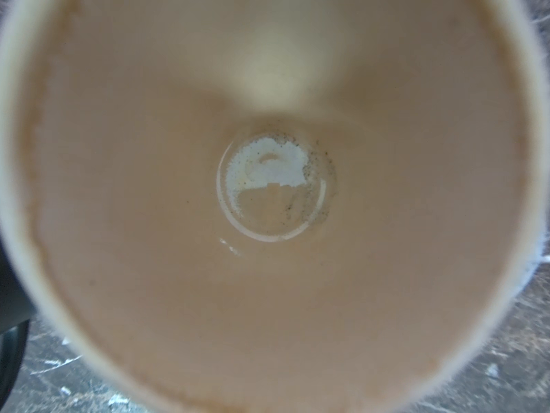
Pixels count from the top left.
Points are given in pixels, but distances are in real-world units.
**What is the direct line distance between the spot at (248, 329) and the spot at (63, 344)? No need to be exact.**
0.17 meters

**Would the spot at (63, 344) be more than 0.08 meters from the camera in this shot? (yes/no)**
yes

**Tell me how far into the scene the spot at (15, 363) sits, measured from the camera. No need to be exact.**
0.10 meters

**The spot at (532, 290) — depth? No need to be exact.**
0.16 meters

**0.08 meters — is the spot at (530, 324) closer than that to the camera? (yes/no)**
no

